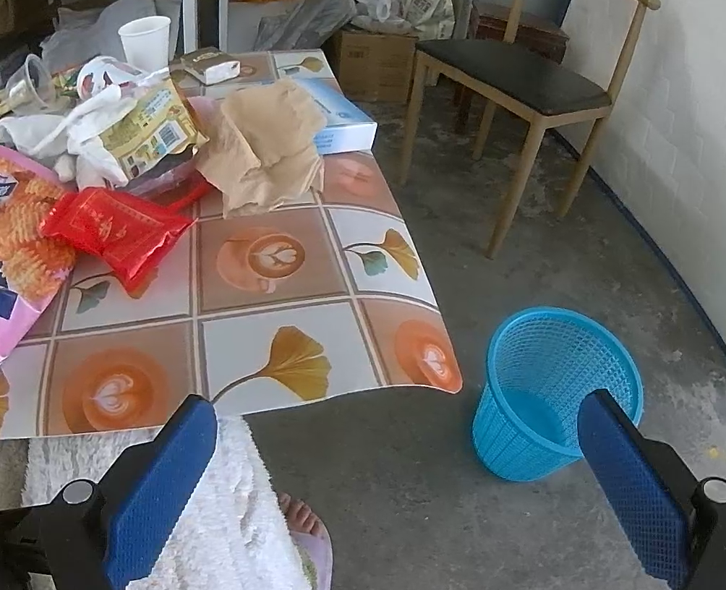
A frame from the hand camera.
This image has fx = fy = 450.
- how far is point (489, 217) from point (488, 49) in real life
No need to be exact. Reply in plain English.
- Somewhere around 18 inches.
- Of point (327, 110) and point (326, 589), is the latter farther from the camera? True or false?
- True.
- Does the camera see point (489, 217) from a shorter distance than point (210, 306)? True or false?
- False.
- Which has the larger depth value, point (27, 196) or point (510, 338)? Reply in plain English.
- Point (510, 338) is the farther one.
